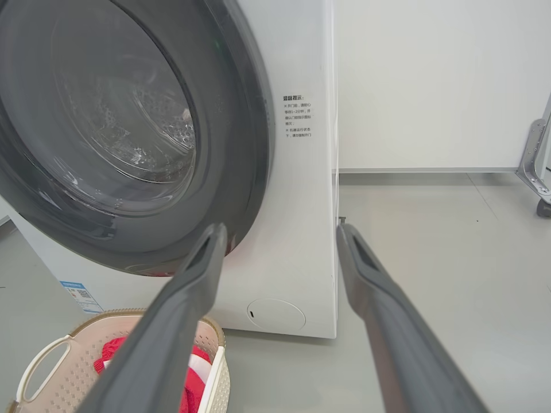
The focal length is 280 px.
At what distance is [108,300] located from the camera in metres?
0.559

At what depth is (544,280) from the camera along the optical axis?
23.33 inches

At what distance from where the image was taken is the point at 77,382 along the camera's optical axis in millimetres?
426

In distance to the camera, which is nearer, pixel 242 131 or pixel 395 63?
pixel 242 131

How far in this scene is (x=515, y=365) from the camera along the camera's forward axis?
45.3 cm

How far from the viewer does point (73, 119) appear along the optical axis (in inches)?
15.92

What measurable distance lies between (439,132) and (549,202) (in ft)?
1.108

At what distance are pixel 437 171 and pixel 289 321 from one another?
2.352 feet

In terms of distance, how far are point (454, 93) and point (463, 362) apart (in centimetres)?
67.1

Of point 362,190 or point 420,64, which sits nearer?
point 420,64

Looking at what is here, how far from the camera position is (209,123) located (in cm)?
29.5

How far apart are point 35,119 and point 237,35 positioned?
34.5 cm

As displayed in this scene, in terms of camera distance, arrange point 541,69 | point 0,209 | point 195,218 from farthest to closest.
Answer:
point 0,209, point 541,69, point 195,218

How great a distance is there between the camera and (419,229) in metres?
0.792

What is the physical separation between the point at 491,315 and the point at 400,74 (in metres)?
0.624

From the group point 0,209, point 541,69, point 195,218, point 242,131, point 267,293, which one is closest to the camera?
point 242,131

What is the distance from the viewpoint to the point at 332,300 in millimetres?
452

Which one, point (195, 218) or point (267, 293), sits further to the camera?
point (267, 293)

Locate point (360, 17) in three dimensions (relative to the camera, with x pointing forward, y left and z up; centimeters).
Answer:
(72.8, -21.0, 46.8)

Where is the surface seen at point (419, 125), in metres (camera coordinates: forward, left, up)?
(0.841, -0.418, 0.236)

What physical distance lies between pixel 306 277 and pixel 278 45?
0.305 meters

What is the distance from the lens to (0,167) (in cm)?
39.2

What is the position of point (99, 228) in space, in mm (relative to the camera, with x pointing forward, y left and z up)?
(407, 259, -31)
